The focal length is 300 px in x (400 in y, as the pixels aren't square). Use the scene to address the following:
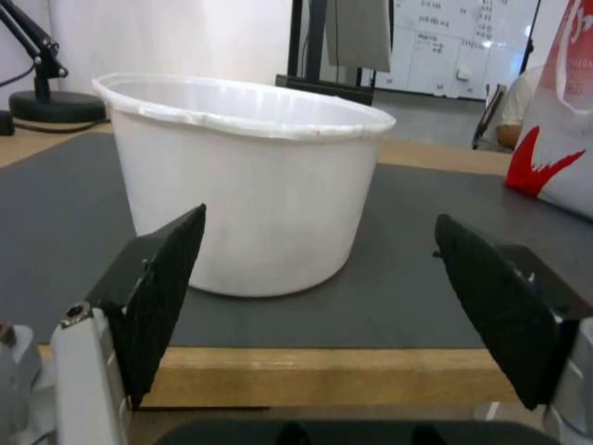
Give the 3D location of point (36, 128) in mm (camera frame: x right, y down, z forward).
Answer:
(-402, -111, 458)

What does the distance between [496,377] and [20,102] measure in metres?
0.729

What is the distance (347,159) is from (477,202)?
0.336m

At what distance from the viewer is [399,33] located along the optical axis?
8.560 ft

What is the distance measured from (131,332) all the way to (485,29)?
338.3 cm

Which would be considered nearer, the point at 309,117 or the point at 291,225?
the point at 291,225

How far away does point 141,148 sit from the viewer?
181 millimetres

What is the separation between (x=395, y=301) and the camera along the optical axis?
0.734 ft

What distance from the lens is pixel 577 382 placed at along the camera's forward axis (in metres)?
0.072

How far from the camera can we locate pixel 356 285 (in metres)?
0.236

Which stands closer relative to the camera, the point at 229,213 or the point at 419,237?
the point at 229,213

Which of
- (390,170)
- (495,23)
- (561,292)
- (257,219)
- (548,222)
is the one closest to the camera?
(561,292)

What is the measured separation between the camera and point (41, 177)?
32.1cm

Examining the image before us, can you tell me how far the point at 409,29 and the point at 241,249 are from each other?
2921 mm

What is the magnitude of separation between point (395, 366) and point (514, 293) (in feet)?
0.343

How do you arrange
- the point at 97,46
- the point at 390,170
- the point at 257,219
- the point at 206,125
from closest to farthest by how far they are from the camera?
the point at 206,125 < the point at 257,219 < the point at 390,170 < the point at 97,46

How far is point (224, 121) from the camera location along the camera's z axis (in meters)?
0.155

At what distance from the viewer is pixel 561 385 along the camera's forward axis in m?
0.077

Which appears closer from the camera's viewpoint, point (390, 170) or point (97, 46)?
point (390, 170)

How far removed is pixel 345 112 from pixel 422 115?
3.004m

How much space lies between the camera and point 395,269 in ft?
0.852

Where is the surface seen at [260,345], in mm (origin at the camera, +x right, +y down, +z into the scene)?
(-21, 55, 181)

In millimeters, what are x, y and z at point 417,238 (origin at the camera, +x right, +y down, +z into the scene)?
(127, 11, 312)
